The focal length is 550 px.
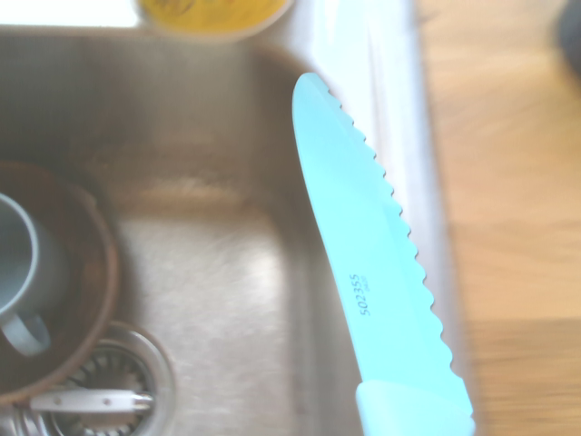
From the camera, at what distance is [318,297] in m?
0.432

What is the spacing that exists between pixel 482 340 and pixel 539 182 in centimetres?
8.6

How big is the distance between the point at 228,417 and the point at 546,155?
29.1cm

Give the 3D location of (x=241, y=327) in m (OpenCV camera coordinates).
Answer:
(-0.040, 0.091, 0.439)

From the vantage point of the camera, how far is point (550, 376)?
9.94 inches

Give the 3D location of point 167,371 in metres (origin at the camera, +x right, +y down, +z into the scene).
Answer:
(-0.096, 0.124, 0.430)

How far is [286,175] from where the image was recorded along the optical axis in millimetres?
432

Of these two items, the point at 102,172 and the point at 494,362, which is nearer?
the point at 494,362

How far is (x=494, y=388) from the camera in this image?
0.250m

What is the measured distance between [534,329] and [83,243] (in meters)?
0.316

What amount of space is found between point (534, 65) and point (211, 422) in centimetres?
32.8

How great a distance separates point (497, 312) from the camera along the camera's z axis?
261 mm

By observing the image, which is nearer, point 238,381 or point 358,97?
point 358,97

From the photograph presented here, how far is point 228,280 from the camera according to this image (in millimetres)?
449

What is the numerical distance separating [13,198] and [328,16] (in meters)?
0.273

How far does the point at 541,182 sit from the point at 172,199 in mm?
293

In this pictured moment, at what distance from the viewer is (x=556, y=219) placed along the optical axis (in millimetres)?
274

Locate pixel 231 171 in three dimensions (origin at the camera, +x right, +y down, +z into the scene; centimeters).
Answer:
(-5.0, -3.5, 45.6)

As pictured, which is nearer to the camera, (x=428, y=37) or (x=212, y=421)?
(x=428, y=37)

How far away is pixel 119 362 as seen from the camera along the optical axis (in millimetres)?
435

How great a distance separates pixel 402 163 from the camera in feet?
0.905
